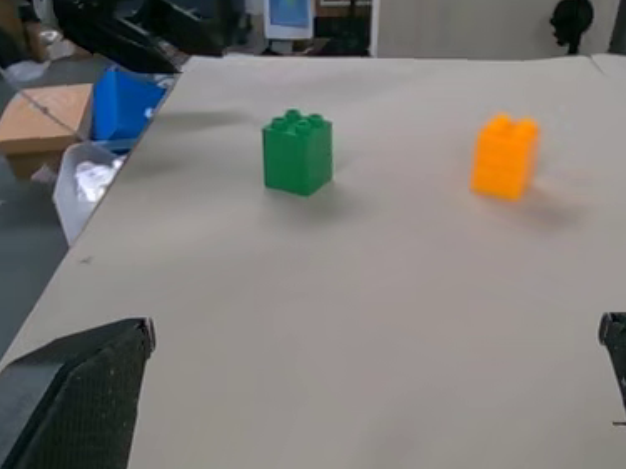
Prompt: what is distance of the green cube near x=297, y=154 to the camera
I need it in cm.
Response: about 38.7 cm

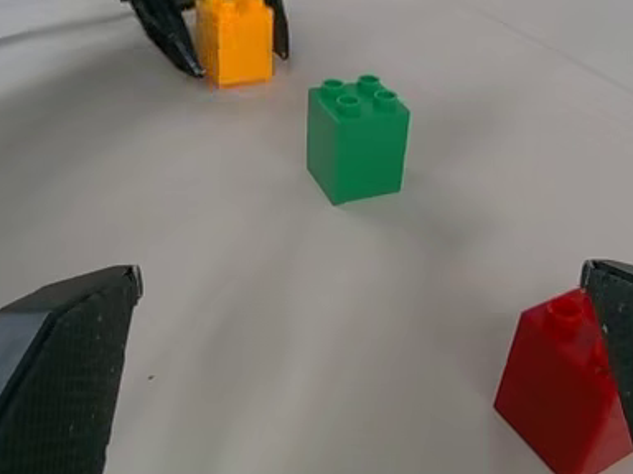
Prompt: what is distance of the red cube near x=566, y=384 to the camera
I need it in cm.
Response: about 15.4 cm

